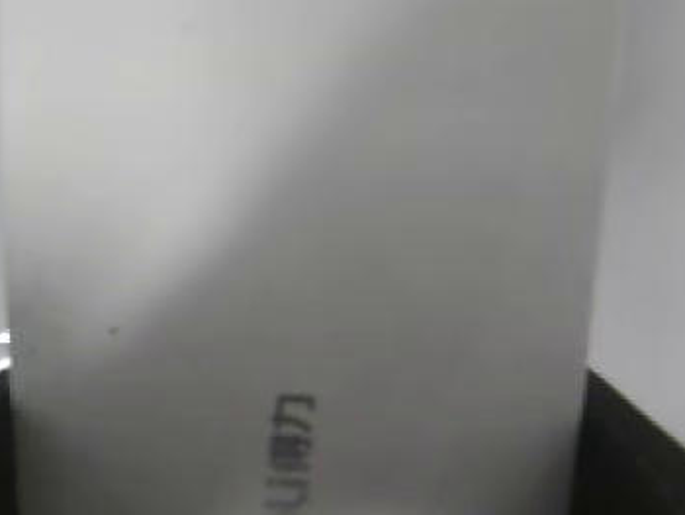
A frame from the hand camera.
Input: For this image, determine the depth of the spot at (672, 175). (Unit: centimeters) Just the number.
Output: 24.7
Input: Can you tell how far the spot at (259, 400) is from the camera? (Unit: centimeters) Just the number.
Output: 10.6
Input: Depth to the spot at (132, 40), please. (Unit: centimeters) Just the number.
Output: 9.7
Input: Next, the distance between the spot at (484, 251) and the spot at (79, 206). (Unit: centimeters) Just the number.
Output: 4.4
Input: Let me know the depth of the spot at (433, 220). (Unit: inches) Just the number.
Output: 4.1
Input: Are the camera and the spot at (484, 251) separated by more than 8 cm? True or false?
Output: True
